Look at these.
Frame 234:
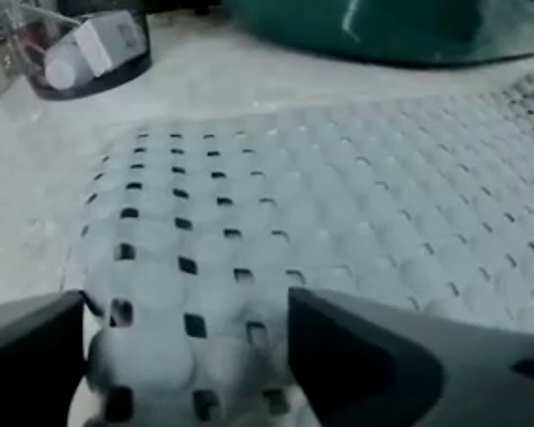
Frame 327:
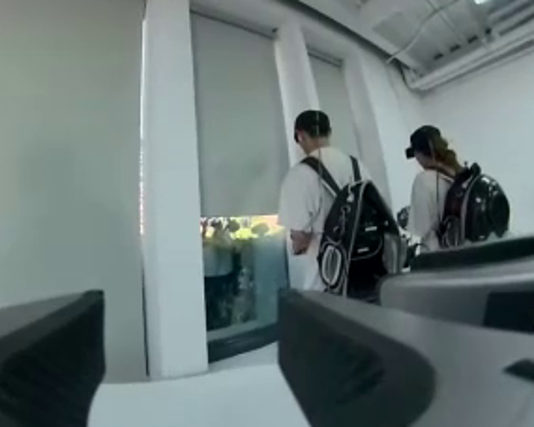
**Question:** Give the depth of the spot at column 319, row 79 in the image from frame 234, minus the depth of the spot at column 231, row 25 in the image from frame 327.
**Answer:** -134.9 centimetres

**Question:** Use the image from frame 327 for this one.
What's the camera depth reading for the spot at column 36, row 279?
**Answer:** Around 88.6 centimetres

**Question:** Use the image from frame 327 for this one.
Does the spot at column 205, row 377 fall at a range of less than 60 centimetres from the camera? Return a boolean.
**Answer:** False

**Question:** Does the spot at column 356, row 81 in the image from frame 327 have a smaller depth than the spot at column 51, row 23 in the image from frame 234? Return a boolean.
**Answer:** False

